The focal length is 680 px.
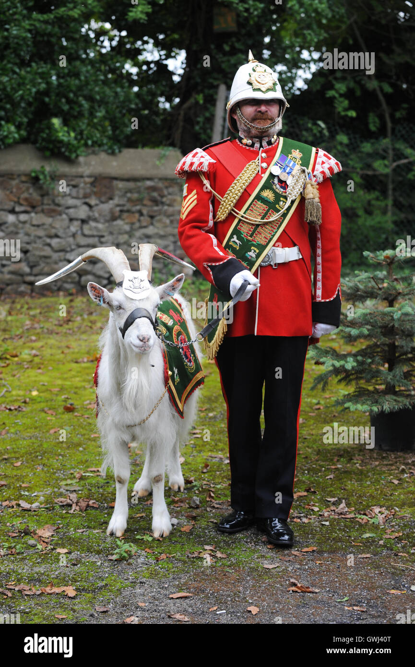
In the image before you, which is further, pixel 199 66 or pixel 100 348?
pixel 199 66

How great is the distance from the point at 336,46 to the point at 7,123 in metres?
5.87

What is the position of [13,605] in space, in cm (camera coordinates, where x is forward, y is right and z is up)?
(294, -85, -118)

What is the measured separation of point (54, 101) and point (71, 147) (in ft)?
2.55

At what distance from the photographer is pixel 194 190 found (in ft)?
11.3

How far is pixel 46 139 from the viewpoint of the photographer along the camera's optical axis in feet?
33.5

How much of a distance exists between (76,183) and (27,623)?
28.1 ft

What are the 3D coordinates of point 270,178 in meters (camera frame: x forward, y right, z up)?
(3.45, 0.32, 0.79)

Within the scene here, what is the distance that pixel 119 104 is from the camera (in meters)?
11.0

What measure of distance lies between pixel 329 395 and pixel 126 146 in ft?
23.4

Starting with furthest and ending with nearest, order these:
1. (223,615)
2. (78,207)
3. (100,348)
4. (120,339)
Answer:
(78,207)
(100,348)
(120,339)
(223,615)

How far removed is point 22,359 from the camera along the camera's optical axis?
7.41 metres

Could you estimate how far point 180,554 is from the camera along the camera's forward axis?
350 centimetres

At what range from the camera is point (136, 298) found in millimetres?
3254

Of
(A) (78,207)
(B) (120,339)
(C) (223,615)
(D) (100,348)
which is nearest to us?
(C) (223,615)

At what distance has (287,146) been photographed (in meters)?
3.54

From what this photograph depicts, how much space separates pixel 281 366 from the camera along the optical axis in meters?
3.56

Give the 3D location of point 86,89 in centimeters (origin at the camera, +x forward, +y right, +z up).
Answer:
(1066, -191, 385)

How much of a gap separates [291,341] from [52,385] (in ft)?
12.0

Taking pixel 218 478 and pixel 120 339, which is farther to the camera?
pixel 218 478

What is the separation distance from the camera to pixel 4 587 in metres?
3.10

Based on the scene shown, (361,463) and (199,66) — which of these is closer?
(361,463)

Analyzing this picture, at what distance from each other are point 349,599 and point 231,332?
1.39 metres
